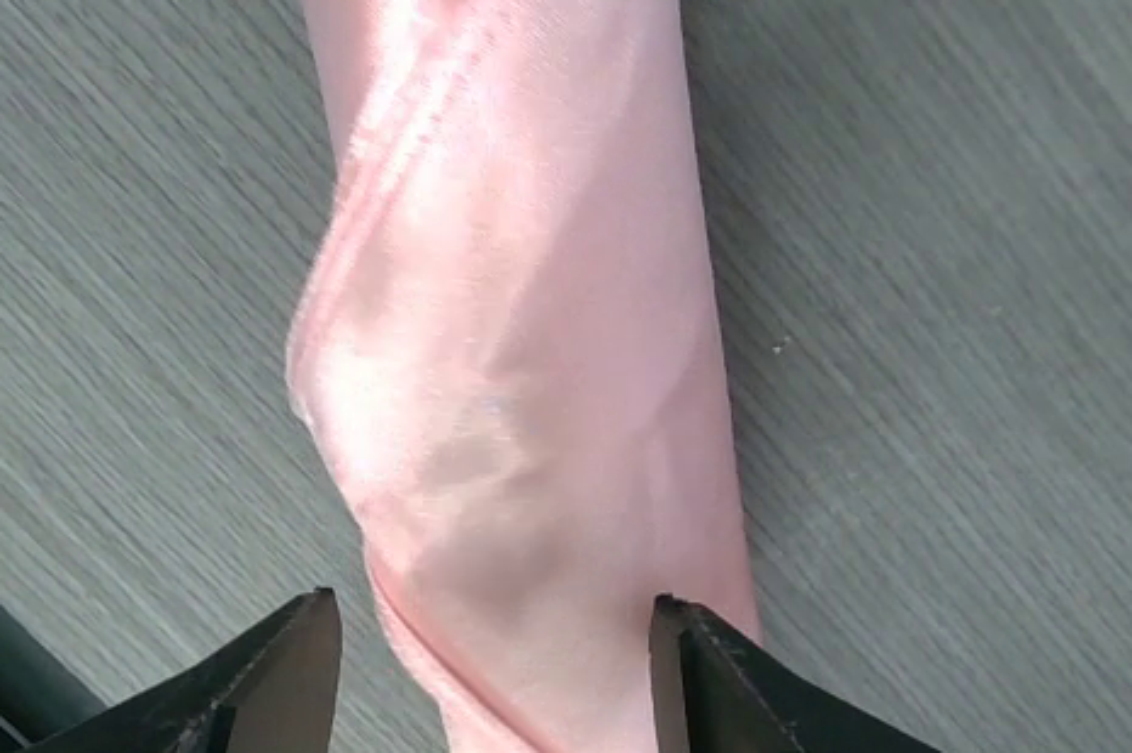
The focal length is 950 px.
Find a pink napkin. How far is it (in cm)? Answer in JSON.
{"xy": [506, 380], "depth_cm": 14.3}
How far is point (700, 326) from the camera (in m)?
0.151
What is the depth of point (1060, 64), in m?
0.151
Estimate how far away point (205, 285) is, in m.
0.187
